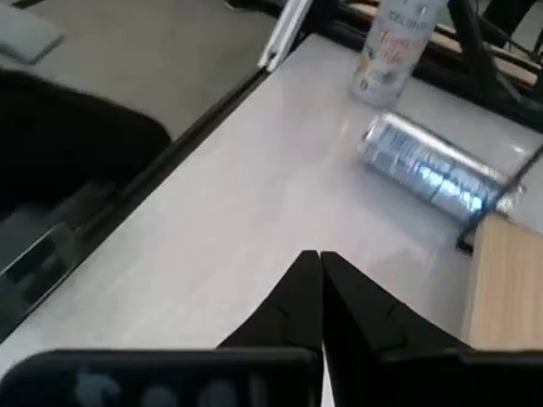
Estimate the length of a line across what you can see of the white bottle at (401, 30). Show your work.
Physical size ≈ 5.4 cm
Endpoints: (375, 18), (427, 43)
Apparent size = √((427 − 375)² + (43 − 18)²) = 58 px
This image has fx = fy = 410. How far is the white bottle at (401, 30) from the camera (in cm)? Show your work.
Distance from the camera = focal length × physical size / apparent size = 410 × 5.4 / 58 = 38.2 cm
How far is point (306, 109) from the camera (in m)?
0.422
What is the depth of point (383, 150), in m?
0.347
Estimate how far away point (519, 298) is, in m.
0.273
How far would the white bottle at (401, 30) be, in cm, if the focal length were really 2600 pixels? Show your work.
Distance from the camera = focal length × physical size / apparent size = 2600 × 5.4 / 58 = 242.1 cm
